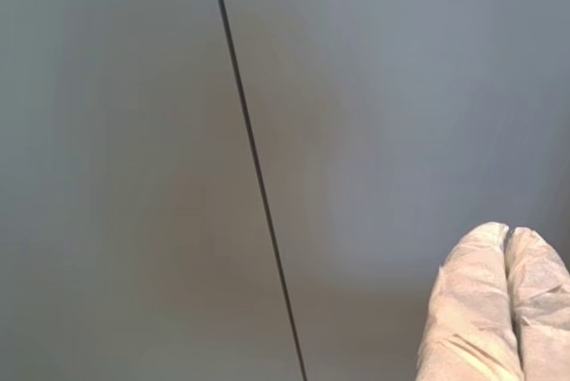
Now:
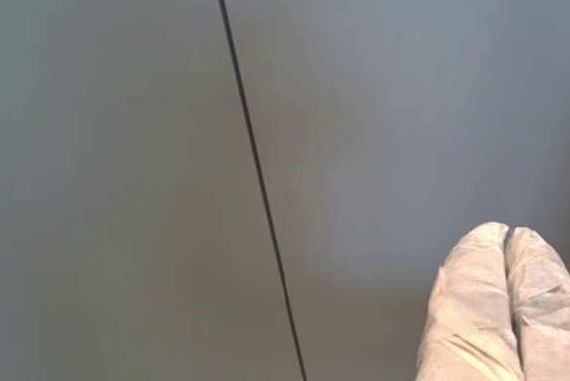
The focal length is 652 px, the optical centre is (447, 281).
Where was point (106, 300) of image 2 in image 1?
[105, 300]
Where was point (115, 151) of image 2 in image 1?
[113, 151]
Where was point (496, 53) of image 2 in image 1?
[496, 52]
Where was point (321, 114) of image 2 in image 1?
[321, 113]
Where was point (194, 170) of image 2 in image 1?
[192, 170]
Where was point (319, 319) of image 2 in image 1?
[319, 319]
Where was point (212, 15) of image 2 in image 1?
[210, 14]
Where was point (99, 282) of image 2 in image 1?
[97, 282]
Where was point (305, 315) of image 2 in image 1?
[305, 315]
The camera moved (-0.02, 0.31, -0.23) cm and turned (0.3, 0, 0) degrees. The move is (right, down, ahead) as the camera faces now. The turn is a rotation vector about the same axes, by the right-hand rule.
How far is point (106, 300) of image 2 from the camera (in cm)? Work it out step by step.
Same point in image 1: (105, 300)
Lens distortion: small
Corrected for the turn = (105, 300) rotated by (-0.3, 0, 0) degrees = (105, 303)
Shift in y = 303 − 300 = 3 px, too small to triangulate
Depth ≈ 71.7 cm
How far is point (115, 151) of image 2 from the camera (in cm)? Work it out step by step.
Same point in image 1: (113, 151)
Lens distortion: small
Corrected for the turn = (113, 151) rotated by (-0.3, 0, 0) degrees = (113, 155)
Shift in y = 155 − 151 = 4 px, too small to triangulate
Depth ≈ 59.9 cm
